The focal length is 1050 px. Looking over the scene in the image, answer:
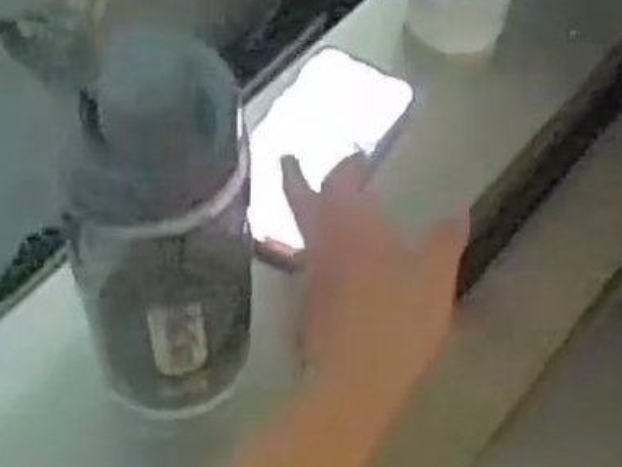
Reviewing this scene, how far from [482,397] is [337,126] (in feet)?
0.668

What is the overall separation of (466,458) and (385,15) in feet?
1.045

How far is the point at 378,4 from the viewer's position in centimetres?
76.9

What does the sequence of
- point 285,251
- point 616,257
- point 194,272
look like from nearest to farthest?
point 194,272, point 285,251, point 616,257

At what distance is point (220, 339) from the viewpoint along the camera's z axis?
1.878 ft

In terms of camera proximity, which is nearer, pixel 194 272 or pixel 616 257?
pixel 194 272

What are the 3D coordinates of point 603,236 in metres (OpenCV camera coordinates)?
(0.215, 0.002, 0.775)

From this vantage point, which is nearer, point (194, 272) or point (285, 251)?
point (194, 272)

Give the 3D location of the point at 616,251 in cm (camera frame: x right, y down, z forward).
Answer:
(22.8, 1.3, 78.8)

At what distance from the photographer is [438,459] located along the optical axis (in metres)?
0.683

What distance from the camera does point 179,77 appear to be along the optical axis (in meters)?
1.595

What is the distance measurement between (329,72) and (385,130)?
0.058 meters

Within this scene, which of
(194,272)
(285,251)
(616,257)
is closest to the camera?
(194,272)

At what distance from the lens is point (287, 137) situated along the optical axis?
70.1cm

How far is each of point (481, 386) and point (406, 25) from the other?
26.2 cm

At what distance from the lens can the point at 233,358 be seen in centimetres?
59.2

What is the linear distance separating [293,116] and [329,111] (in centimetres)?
2.5

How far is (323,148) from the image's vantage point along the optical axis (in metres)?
0.701

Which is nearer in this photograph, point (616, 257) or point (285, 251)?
point (285, 251)

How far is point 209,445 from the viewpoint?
0.687 meters

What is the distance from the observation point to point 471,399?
69.7 centimetres

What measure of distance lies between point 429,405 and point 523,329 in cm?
9.4

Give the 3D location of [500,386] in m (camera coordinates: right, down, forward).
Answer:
(0.125, 0.100, 0.704)
